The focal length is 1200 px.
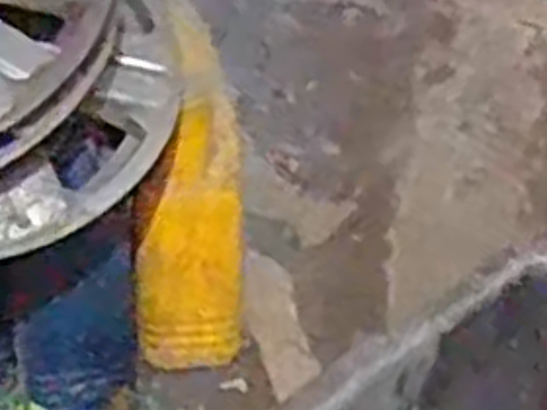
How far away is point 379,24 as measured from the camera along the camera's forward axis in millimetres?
1474

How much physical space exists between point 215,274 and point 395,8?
632mm

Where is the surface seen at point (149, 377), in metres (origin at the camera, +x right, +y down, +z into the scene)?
(-0.106, 0.147, 1.020)

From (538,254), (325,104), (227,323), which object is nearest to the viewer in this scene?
(538,254)

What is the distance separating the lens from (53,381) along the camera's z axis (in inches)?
39.63

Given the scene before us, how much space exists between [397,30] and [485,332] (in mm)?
992

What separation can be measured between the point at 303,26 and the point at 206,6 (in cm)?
12.6

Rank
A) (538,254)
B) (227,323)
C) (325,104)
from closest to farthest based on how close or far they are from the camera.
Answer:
1. (538,254)
2. (227,323)
3. (325,104)

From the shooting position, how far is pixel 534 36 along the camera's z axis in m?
1.475

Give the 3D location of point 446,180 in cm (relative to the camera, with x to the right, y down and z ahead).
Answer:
(17.6, -2.5, 124.1)

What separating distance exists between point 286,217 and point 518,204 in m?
0.239

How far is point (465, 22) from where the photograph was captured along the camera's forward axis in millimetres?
1488

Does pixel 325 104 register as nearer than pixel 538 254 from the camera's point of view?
No

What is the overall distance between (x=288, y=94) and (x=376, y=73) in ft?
0.395

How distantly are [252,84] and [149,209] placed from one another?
438 millimetres

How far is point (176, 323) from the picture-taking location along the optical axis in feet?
3.299

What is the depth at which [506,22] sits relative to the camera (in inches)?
58.83

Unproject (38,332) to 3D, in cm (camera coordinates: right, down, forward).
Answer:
(-19.7, 10.7, 99.9)

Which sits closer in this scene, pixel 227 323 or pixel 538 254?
pixel 538 254

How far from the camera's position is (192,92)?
87.1cm

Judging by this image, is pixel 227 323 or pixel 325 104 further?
pixel 325 104

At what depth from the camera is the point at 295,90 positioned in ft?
4.416

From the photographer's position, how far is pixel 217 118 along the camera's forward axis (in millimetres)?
904
